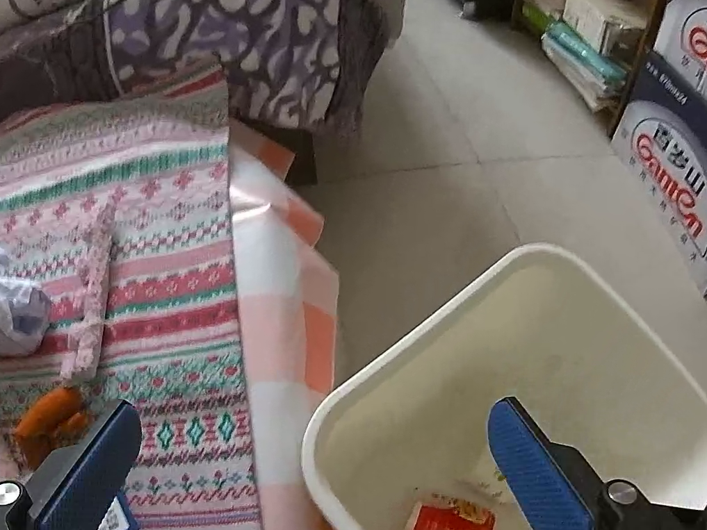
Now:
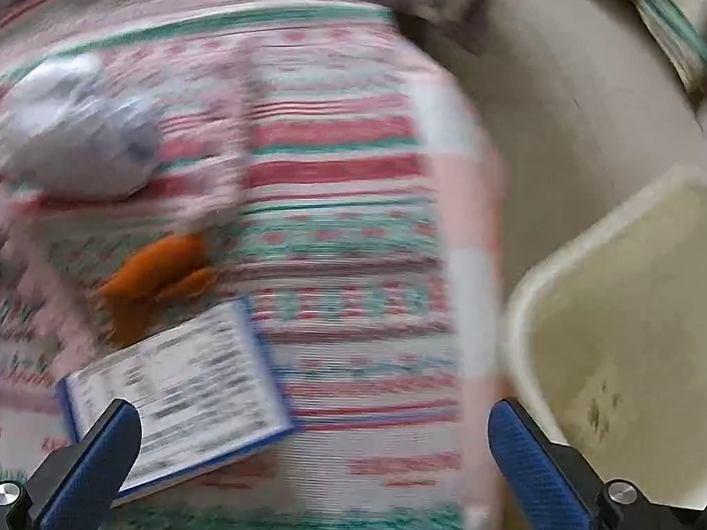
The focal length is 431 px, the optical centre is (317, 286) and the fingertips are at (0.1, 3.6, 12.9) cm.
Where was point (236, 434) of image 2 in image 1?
out of view
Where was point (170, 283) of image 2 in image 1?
[60, 424]
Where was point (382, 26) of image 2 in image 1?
[221, 165]
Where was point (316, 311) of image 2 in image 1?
[155, 441]
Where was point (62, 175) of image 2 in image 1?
out of view
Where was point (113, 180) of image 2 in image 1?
[15, 345]
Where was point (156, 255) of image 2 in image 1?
[47, 404]
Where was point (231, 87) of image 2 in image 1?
[96, 253]
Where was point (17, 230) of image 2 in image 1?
out of view
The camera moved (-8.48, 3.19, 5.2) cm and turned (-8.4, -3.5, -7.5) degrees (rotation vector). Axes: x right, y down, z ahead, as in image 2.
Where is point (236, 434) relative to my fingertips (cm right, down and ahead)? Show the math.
In image 1: out of view, so can't triangulate
Estimated depth ≈ 14.5 cm
Right of the camera ≈ -2.9 cm
Down from the camera ≈ 5.3 cm
Offset = (right, down, depth) - fingertips = (-2.9, 5.3, 14.5) - (0.1, 3.6, 12.9) = (-3.0, 1.7, 1.6) cm
Is that point where the fingertips would close? no
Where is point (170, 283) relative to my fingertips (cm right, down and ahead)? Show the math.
In image 1: (60, 424)
Lens distortion: too large to triangulate
Estimated depth ≈ 18.0 cm
Right of the camera ≈ -6.4 cm
Down from the camera ≈ -0.1 cm
Offset = (right, down, depth) - fingertips = (-6.4, -0.1, 18.0) - (0.1, 3.6, 12.9) = (-6.5, -3.7, 5.1) cm
Is that point where the fingertips would close? no
